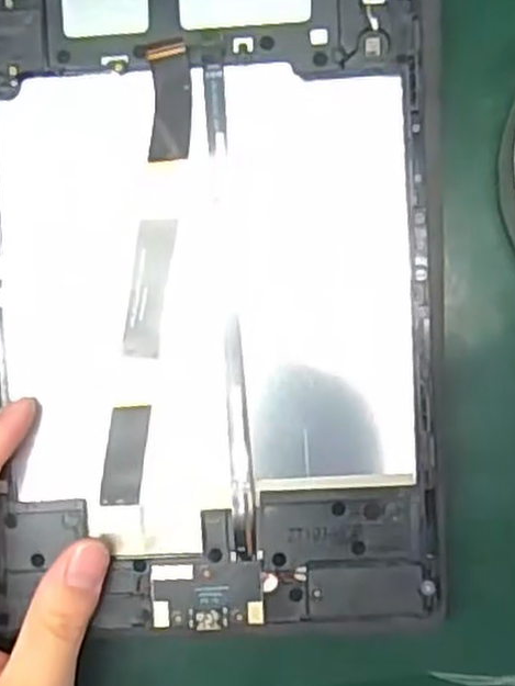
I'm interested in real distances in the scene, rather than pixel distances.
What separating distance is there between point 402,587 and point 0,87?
0.687ft

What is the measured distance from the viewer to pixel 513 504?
0.303 metres

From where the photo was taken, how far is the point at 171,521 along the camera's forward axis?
0.895 feet

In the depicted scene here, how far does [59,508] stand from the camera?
0.899 feet

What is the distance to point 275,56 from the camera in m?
0.279

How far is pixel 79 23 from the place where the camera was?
280 mm

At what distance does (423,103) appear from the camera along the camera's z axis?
11.03 inches

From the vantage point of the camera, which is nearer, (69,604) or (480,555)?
(69,604)

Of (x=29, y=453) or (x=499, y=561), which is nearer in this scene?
(x=29, y=453)

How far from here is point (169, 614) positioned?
0.891 ft

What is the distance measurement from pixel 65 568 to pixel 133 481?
0.119ft

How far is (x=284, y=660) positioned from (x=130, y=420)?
108mm

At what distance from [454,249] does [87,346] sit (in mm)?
132

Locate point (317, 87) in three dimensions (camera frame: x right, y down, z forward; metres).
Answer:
(0.019, -0.082, 0.280)

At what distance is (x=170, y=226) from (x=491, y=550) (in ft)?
0.530

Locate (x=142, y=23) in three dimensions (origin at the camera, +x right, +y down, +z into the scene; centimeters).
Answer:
(-3.8, -10.3, 27.9)

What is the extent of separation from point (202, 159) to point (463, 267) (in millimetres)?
99

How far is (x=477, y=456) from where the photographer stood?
0.999 ft

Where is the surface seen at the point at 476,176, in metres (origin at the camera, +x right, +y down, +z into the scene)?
(0.076, -0.057, 0.303)

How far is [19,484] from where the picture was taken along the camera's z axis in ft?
0.899
